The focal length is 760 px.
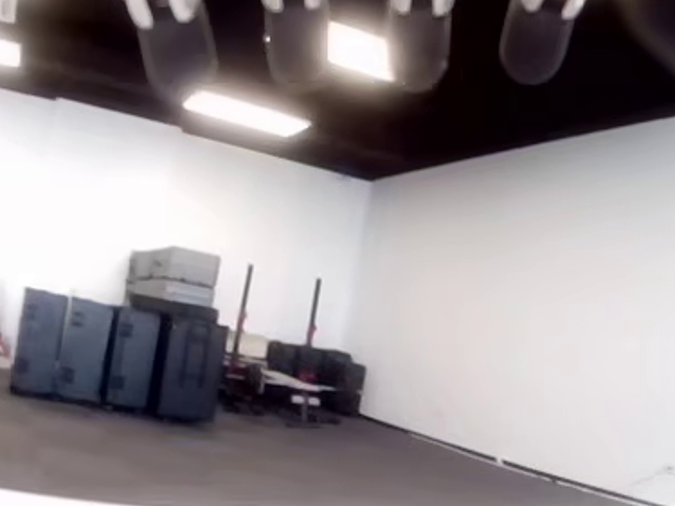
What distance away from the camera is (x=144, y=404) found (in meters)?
5.169

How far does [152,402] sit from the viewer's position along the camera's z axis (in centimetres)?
518.4

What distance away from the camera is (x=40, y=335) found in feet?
16.330

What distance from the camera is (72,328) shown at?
5038 millimetres
